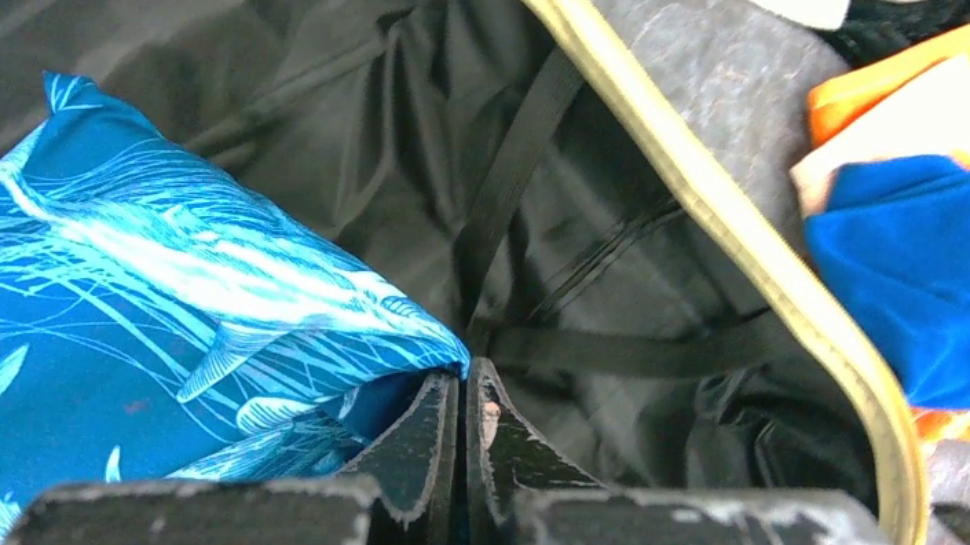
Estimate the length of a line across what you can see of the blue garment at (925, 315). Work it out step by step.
Real span ≈ 15.2 cm
Opposite edges: (925, 156), (925, 406)
Span in pixels = 406 - 156 = 250 px
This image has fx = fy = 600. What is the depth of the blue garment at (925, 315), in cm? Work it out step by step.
Depth = focal length * real span / span in pixels = 600 * 15.2 / 250 = 36.5 cm
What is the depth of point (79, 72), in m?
0.242
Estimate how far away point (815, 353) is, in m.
0.283
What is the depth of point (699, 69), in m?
0.414
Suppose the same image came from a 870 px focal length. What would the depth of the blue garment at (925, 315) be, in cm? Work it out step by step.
Depth = focal length * real span / span in pixels = 870 * 15.2 / 250 = 52.9 cm
